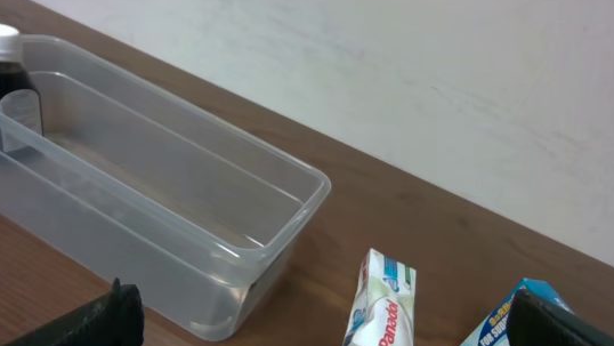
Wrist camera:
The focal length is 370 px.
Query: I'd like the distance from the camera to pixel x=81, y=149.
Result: 39.6 cm
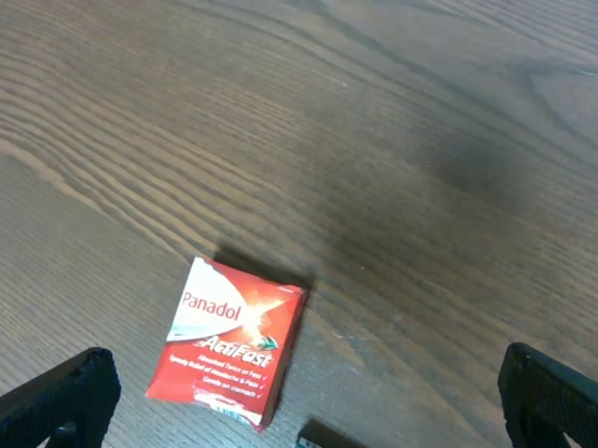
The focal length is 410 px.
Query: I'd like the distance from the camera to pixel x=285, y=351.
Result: 24.3 cm
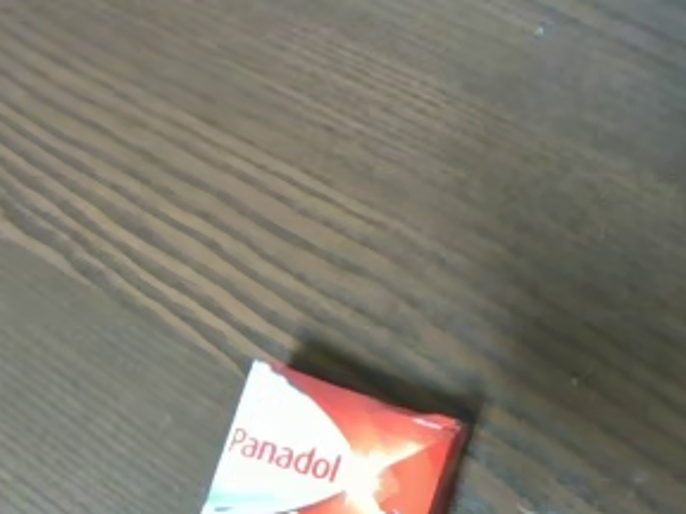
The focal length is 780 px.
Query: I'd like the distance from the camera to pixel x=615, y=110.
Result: 29.9 cm
